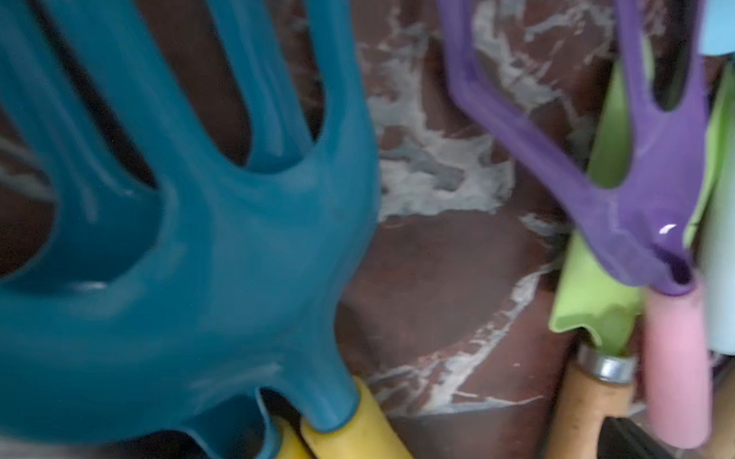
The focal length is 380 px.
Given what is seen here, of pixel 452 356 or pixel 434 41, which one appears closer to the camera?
pixel 434 41

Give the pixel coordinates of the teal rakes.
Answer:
(153, 257)

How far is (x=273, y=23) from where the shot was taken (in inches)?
2.90

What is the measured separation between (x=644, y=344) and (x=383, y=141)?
0.438ft

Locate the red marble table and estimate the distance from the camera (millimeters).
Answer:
(461,291), 113 millimeters

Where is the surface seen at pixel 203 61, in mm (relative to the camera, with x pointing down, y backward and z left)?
(-29, -73, 29)

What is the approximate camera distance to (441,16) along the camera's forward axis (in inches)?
3.24

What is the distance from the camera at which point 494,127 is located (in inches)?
3.44

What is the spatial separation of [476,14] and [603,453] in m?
0.104

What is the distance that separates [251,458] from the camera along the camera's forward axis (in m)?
0.089

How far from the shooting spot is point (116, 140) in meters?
0.073

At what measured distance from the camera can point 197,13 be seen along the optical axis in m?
0.070

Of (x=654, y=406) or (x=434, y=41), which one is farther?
(x=654, y=406)

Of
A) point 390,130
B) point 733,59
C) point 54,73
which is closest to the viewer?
point 54,73

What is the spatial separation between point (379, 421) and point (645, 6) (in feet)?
0.419

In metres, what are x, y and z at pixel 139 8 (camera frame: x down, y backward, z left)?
(-0.034, -0.068, 0.037)

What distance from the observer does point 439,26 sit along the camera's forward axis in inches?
3.26

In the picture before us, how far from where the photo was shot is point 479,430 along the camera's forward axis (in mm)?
140

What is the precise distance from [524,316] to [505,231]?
0.034 metres
